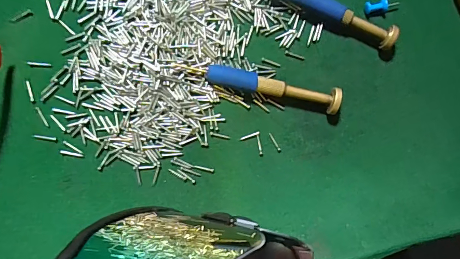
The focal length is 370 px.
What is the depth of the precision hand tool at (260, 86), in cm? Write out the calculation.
Opposite edges: (176, 64), (341, 104)
True span parallel to the image plane: about 9.9 cm
Span in the image = sqrt((341 - 176)^2 + (104 - 64)^2) = 170 px
Distance = focal length * true span / span in the image = 370 * 9.9 / 170 = 21.5 cm
